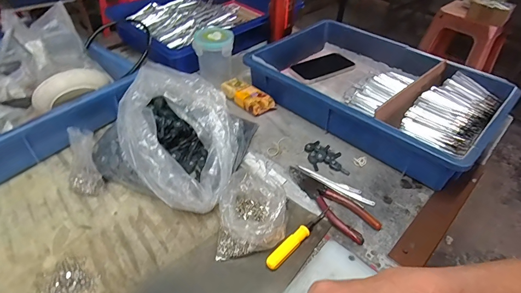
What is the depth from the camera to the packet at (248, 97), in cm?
64.0
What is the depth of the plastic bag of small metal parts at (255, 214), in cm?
42.5
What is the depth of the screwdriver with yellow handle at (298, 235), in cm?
41.9
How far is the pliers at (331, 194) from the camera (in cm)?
46.9
